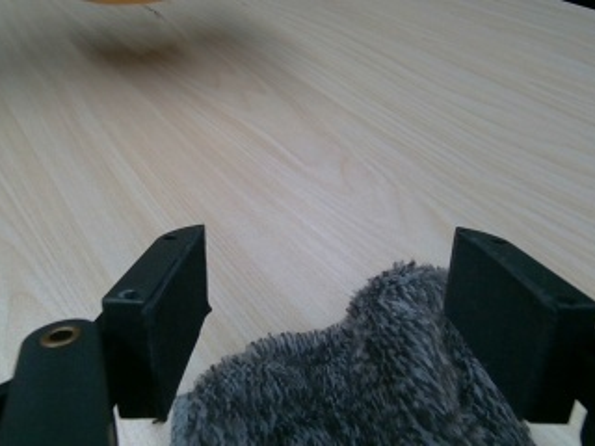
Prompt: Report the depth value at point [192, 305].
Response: It's roughly 8.9 cm from the lens.

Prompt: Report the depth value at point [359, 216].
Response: It's roughly 21.2 cm from the lens.

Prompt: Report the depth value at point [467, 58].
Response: It's roughly 33.0 cm from the lens.

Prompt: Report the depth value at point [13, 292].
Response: It's roughly 17.8 cm from the lens.

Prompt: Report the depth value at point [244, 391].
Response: It's roughly 12.4 cm from the lens.

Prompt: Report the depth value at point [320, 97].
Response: It's roughly 28.9 cm from the lens.

